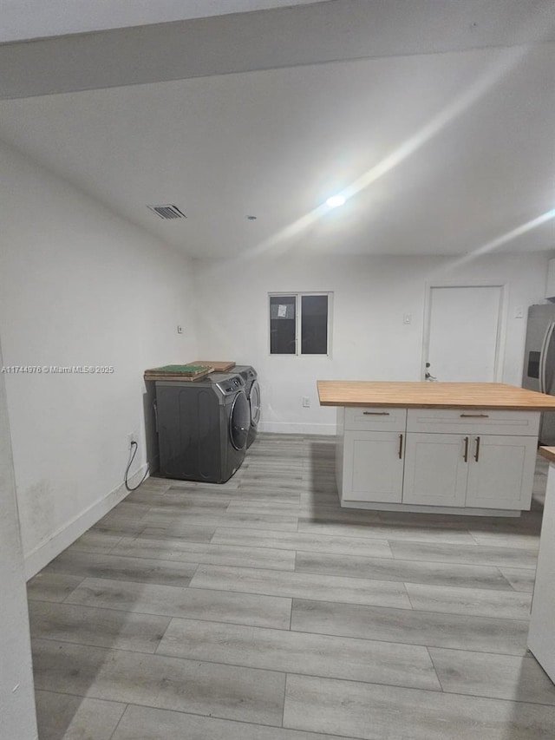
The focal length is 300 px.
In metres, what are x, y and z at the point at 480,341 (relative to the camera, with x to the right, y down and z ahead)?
(2.52, -0.35, 3.75)

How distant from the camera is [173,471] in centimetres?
285

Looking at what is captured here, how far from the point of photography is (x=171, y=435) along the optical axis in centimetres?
281

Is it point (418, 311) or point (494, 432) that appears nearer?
point (494, 432)

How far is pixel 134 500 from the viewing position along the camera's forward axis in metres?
2.48

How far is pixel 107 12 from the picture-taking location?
707mm

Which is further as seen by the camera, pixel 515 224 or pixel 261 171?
pixel 515 224

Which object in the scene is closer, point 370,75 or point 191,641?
point 370,75

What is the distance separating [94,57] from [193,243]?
2531mm

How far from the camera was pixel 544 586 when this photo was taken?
1.25 meters

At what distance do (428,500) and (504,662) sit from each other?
1031 millimetres

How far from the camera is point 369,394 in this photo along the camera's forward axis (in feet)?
7.69

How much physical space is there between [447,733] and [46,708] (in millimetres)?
1420

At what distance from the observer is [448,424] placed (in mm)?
2160

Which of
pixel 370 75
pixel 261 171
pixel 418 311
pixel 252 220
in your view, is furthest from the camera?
pixel 418 311

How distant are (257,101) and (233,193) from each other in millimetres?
856

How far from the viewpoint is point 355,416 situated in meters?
2.22

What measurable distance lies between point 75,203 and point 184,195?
0.70 m

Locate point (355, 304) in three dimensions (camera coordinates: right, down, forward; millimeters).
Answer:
(982, -834, 3838)

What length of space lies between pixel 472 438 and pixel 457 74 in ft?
6.61

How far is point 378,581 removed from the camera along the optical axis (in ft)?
5.48

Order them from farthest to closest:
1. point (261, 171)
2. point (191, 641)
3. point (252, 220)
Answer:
1. point (252, 220)
2. point (261, 171)
3. point (191, 641)

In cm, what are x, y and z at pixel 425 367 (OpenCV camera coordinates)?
(187, -3, 384)
